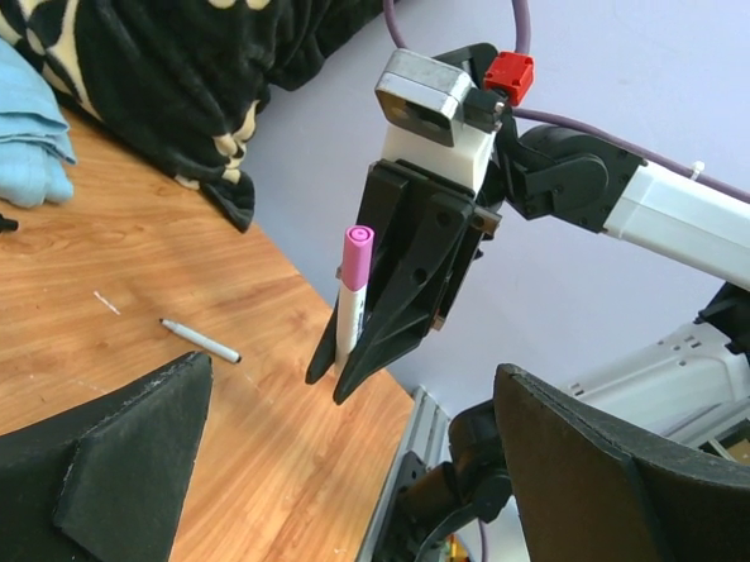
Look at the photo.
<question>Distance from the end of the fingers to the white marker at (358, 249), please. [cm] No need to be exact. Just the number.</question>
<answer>8</answer>
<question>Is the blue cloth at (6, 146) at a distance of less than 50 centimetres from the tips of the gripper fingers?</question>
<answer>yes</answer>
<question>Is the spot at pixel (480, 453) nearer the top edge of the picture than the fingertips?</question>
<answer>no</answer>
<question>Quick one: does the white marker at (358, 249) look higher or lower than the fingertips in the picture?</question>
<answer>higher</answer>
